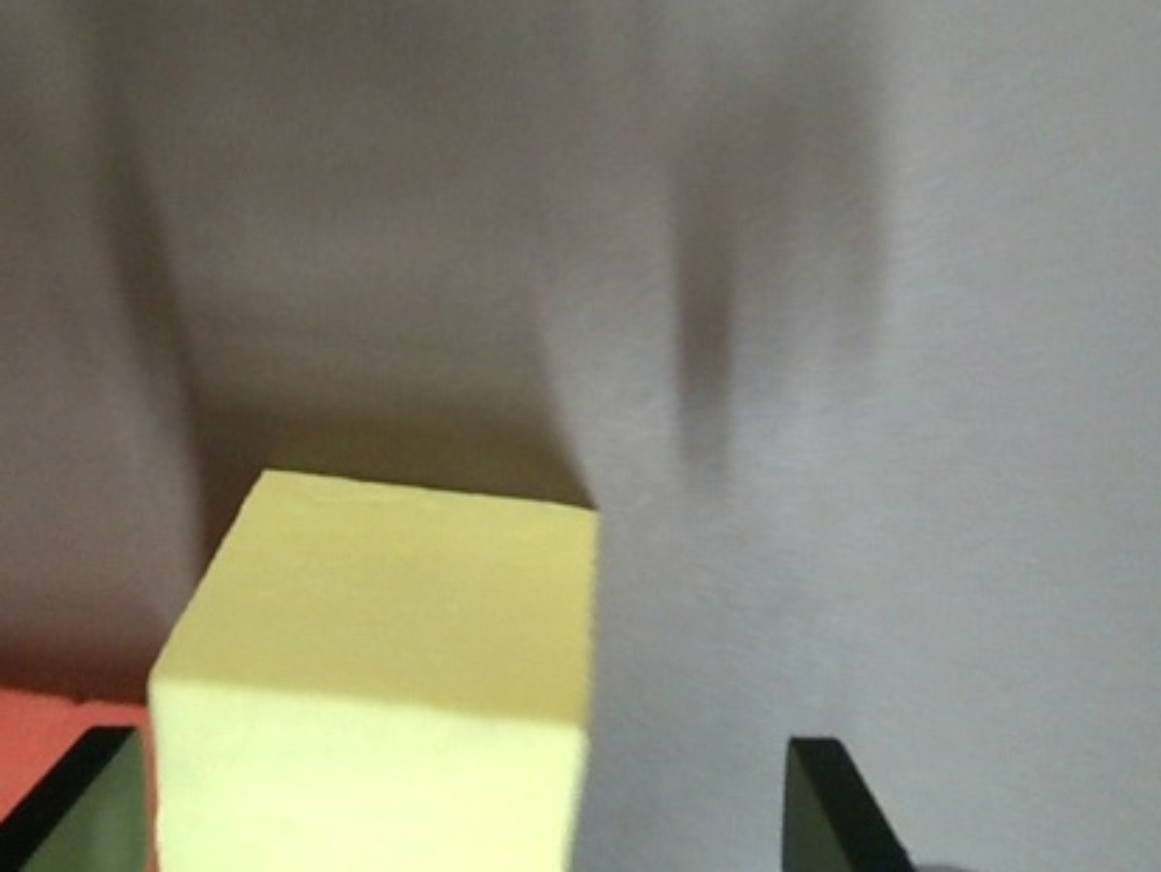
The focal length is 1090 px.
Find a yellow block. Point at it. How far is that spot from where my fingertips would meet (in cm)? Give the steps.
Where the fingertips would meet: pixel (467, 793), depth ≈ 16.4 cm
Yellow block: pixel (368, 693), depth ≈ 14.2 cm
Forward = object depth - fingertip depth = 14.2 - 16.4 = -2.2 cm
Right of the fingertips ≈ -1.2 cm
Down from the fingertips ≈ -2.1 cm
Distance = √(forward² + right² + down²) = √((-2.2)² + (-1.2)² + (-2.1)²) = 3.3 cm
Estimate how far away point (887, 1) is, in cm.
16.1
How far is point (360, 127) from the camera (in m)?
0.175
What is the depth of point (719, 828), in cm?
23.2
